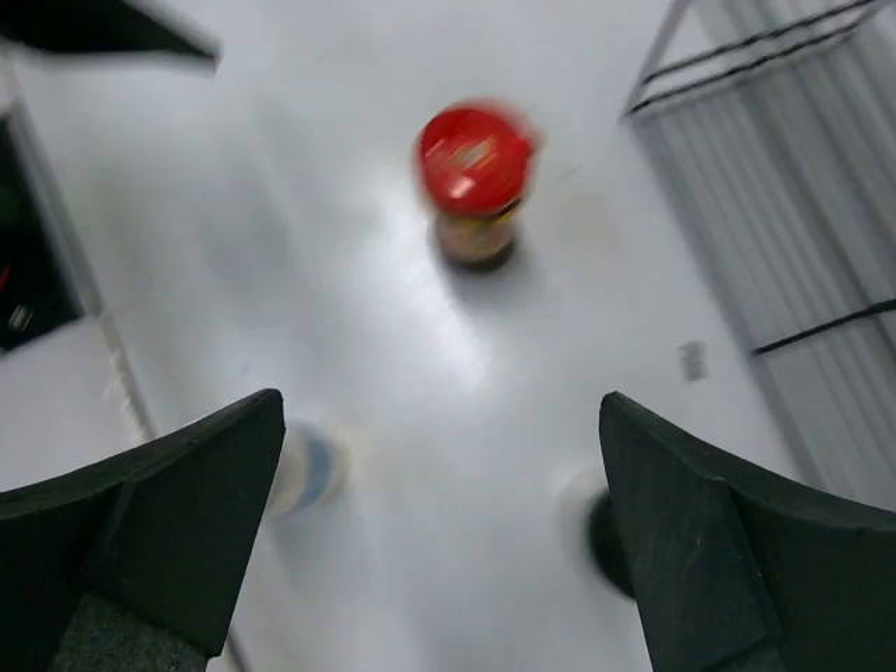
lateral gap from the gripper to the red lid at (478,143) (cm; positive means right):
1.4
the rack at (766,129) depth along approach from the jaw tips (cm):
33.6
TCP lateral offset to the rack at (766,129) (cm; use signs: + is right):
25.5
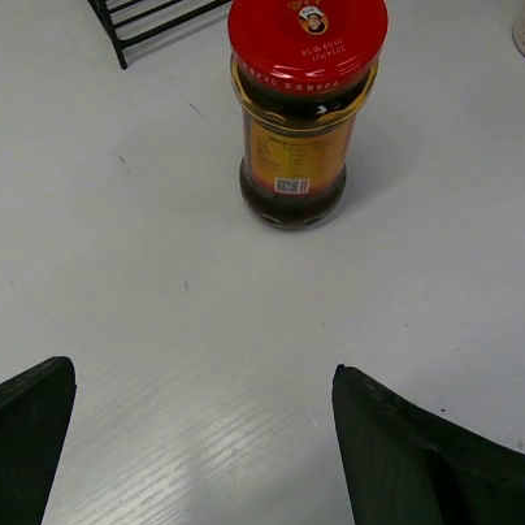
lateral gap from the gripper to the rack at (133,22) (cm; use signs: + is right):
-6.4
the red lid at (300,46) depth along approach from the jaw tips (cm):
13.1
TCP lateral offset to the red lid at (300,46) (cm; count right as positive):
3.7
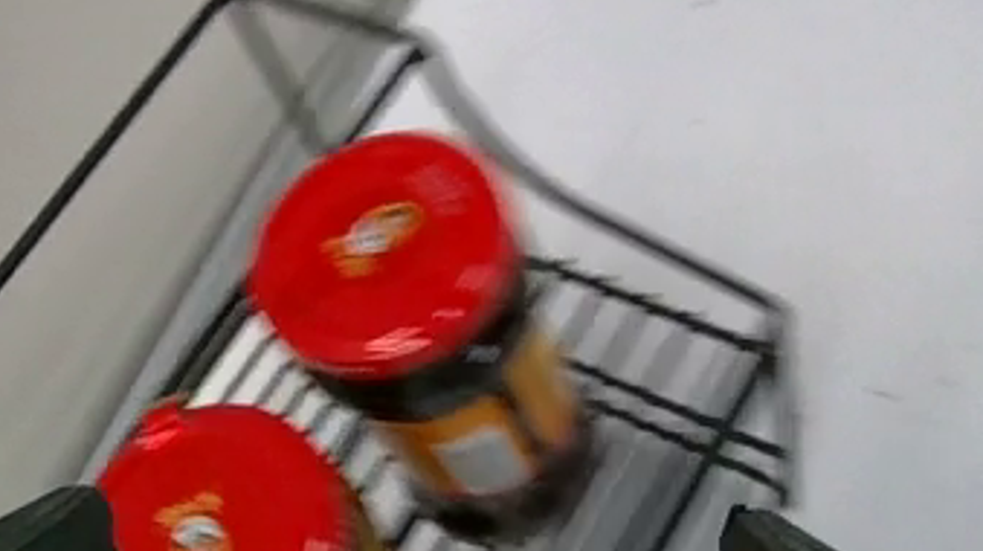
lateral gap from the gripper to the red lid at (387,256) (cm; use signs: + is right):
-1.1
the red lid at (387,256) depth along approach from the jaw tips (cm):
11.3
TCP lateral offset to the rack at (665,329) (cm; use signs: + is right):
10.5
